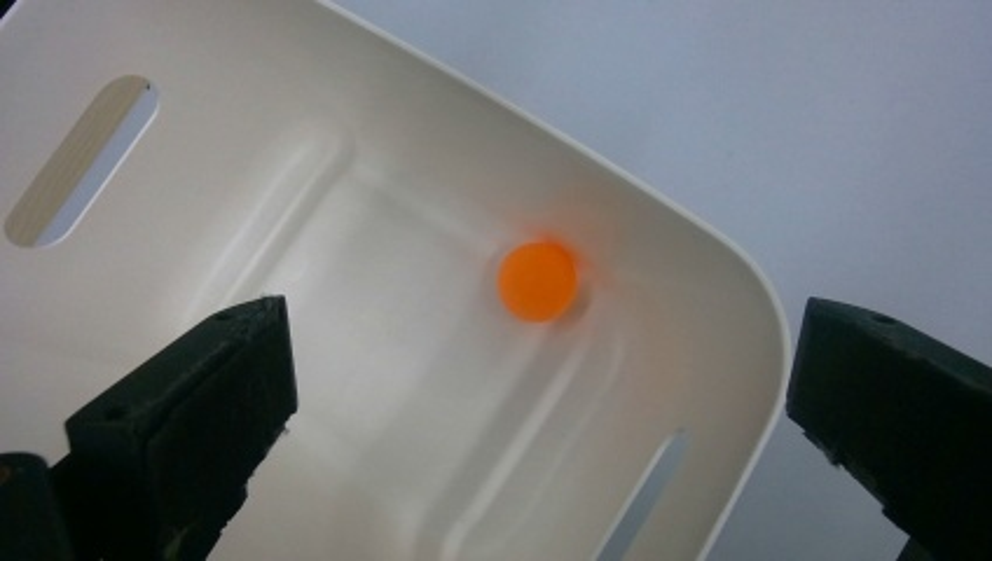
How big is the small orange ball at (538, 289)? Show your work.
Physical size: about 4.0 cm
Edges: (538, 241), (538, 321)
Size in pixels = 321 - 241 = 80 px
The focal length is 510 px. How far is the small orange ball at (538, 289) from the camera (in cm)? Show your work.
Distance = focal length * physical size / size in pixels = 510 * 4.0 / 80 = 25.5 cm
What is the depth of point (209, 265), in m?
0.290
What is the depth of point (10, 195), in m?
0.194
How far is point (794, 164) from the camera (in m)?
0.281
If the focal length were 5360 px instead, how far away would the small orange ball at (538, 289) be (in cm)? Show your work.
Distance = focal length * physical size / size in pixels = 5360 * 4.0 / 80 = 268.0 cm
